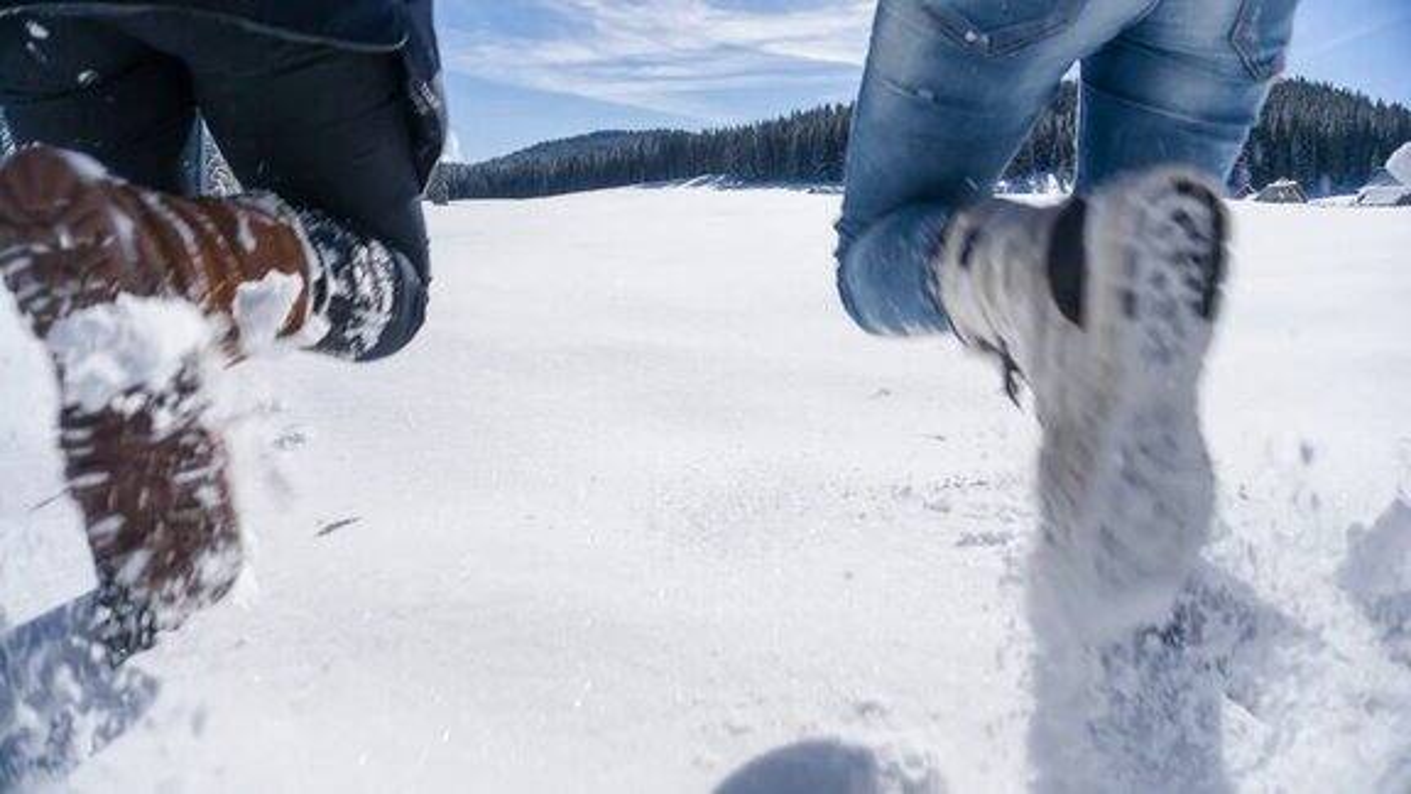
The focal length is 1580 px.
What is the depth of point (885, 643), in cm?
121.9
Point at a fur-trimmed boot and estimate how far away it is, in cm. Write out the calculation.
Location: (1101, 376)
Edge pixels: (1081, 199), (1130, 626)
Span in the image = √((1130 - 1081)² + (626 - 199)²) = 430 px
Physical span ≈ 27.0 cm
Distance = focal length · physical span / span in the image = 1580 · 27.0 / 430 = 99.2 cm
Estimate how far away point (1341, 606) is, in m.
1.266
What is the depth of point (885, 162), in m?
1.303
